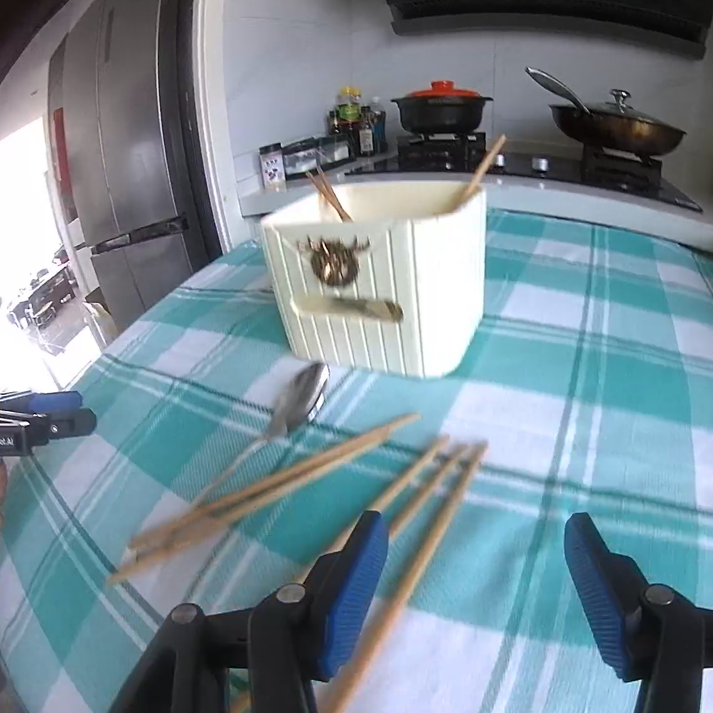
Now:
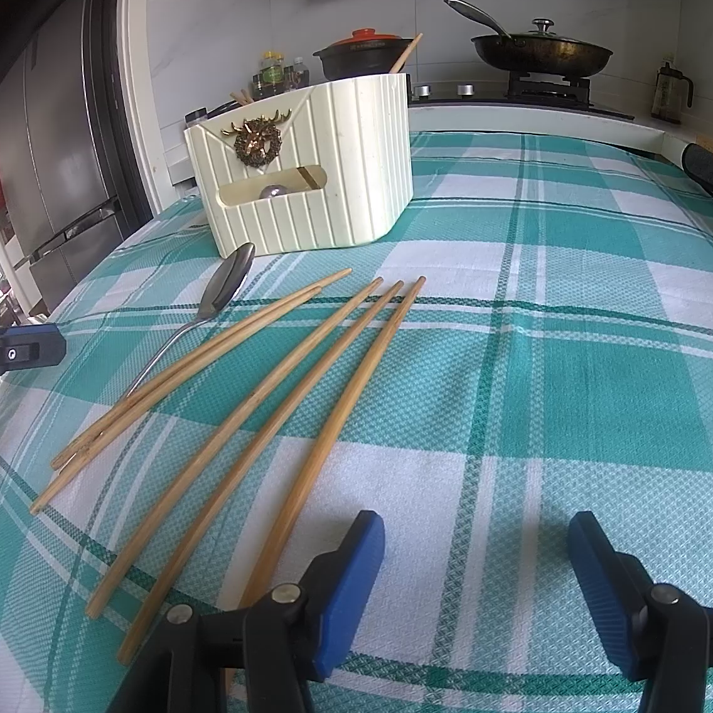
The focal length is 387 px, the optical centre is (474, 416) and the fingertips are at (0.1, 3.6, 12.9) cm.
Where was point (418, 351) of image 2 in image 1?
[477, 528]
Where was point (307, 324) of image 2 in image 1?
[380, 475]
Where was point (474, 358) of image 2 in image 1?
[522, 543]
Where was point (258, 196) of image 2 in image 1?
[333, 312]
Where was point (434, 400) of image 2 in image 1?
[485, 580]
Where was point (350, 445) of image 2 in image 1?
[415, 612]
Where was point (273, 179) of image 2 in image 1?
[349, 301]
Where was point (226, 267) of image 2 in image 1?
[300, 384]
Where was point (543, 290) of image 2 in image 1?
[592, 467]
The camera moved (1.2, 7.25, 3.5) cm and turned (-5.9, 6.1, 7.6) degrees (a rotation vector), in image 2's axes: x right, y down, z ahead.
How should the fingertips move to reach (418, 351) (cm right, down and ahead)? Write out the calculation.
In image 1: (477, 528)
Lens distortion: small
Corrected for the turn = (477, 528) rotated by (5.9, -6.1, -7.6) degrees = (448, 488)
Disparity in y = 488 - 351 = 137 px
Pixels from centre = 488 - 416 = 72 px
Depth = (focal length * move down - pixels from centre * move ahead) / disparity = (387 * 7.25 - 72 * 3.5) / 137 = (2805.75 - 252) / 137 = 2553.75 / 137 = 18.6 cm
Right of the camera = (x - centre x) * depth / focal length = (418 - 474) * 18.6 / 387 = -2.7 cm
Down from the camera = (y - centre y) * depth / focal length = (351 - 416) * 18.6 / 387 = -3.1 cm
From the fingertips = (right, down, depth) - fingertips = (-2.7, -3.1, 18.6) - (0.1, 3.6, 12.9) = (-2.8, -6.7, 5.7) cm
Between the fingers? no
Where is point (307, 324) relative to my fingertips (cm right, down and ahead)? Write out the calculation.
In image 1: (380, 475)
Lens distortion: too large to triangulate
Depth: about 19.5 cm
Right of the camera: about -9.2 cm
Down from the camera: about -5.0 cm
From the fingertips = (right, down, depth) - fingertips = (-9.2, -5.0, 19.5) - (0.1, 3.6, 12.9) = (-9.3, -8.6, 6.6) cm
Between the fingers? no
